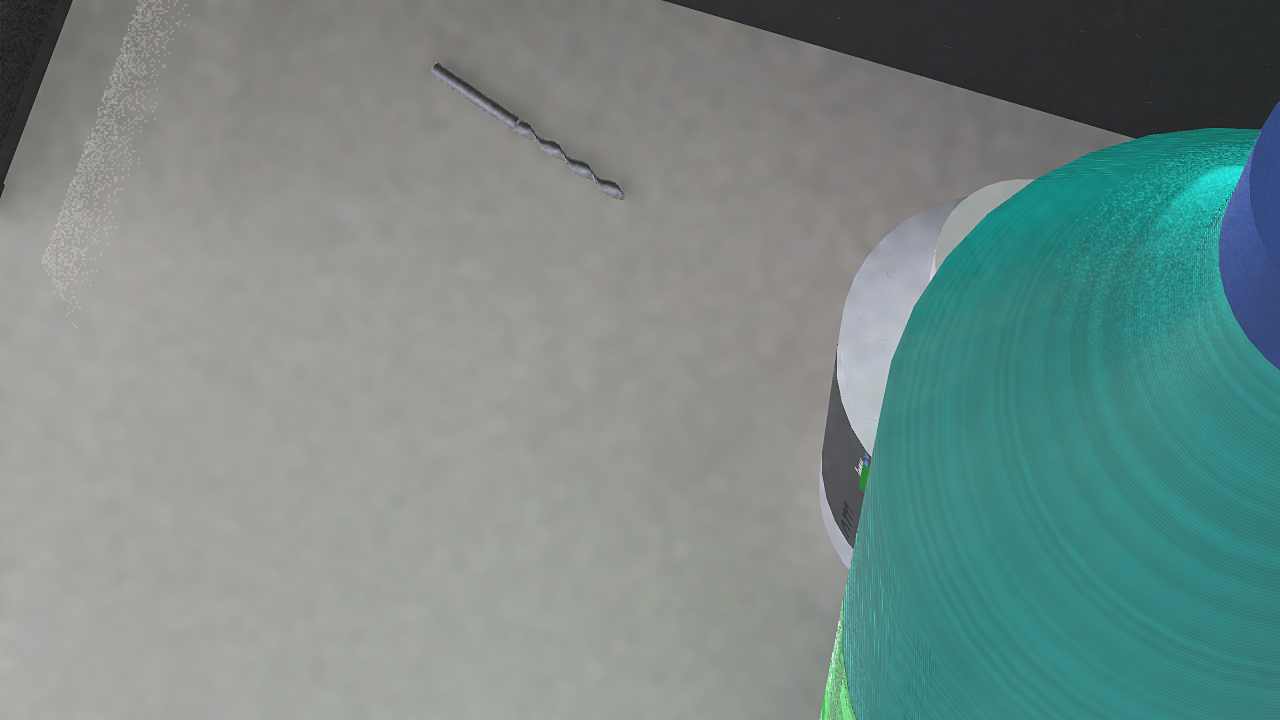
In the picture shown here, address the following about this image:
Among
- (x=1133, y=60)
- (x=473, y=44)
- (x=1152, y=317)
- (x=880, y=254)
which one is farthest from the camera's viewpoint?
(x=473, y=44)

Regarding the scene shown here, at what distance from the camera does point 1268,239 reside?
9.99 inches

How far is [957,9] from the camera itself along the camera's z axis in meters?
0.573

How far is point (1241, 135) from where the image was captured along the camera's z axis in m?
0.325

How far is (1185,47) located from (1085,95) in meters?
0.036

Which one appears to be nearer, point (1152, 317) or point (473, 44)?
point (1152, 317)

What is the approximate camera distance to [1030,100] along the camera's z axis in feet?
1.965

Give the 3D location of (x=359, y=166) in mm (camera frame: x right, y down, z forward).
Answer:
(-60, -42, 600)

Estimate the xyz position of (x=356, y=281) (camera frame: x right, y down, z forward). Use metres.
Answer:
(-0.060, -0.017, 0.590)

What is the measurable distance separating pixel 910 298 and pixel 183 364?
17.7 cm

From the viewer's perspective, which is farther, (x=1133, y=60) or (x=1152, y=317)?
(x=1133, y=60)

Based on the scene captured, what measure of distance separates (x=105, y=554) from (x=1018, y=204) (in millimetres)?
287

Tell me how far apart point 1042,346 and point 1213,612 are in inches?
1.34

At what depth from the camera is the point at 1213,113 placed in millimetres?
578

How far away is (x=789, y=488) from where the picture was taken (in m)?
0.573

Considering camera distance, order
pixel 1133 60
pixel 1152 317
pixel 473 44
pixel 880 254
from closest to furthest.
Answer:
pixel 1152 317 < pixel 880 254 < pixel 1133 60 < pixel 473 44

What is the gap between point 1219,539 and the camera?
0.286 metres

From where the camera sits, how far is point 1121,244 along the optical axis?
0.297 meters

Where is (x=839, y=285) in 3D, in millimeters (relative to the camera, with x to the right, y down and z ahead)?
(42, -16, 588)

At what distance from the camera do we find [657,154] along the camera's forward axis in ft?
1.967

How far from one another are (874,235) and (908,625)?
0.270 metres

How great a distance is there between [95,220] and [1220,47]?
237 mm

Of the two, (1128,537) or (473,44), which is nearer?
(1128,537)
